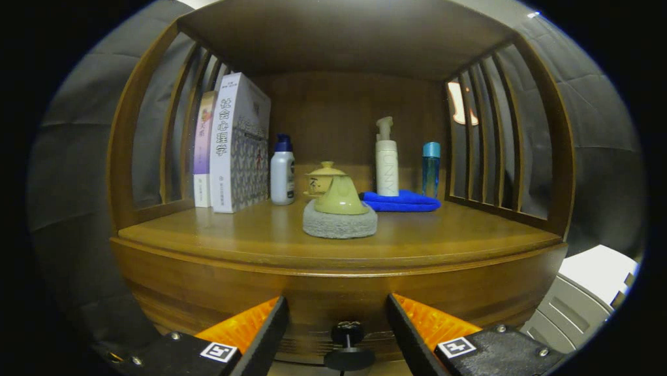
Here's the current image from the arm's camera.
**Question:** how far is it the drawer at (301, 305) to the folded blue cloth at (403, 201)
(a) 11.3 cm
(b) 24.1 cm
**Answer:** (b)

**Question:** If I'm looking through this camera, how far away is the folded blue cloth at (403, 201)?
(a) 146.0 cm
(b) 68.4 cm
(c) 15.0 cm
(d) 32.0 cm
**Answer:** (d)

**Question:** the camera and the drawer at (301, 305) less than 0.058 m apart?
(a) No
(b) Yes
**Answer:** (a)

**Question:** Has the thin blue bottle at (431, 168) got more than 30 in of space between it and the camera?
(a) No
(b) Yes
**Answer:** (a)

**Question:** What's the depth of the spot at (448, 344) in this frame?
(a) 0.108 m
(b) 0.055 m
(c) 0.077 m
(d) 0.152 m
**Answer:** (b)

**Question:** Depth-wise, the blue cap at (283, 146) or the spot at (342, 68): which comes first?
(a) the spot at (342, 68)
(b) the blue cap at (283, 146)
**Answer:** (b)

